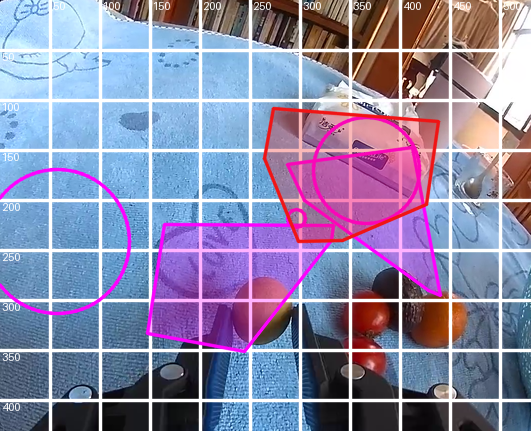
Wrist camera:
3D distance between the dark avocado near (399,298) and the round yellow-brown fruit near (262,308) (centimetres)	8.6
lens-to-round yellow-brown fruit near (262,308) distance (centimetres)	11.0
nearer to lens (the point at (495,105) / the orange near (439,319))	orange near (439,319)
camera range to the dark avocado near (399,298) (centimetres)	15.2
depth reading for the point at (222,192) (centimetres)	19.5
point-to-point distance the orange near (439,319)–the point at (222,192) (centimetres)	15.5
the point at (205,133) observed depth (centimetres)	23.3
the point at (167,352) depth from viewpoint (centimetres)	11.5
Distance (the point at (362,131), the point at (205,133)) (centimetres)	14.0
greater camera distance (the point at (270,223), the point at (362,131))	point at (362,131)
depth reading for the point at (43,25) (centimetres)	20.4
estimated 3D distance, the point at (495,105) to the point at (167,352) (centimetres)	423.7
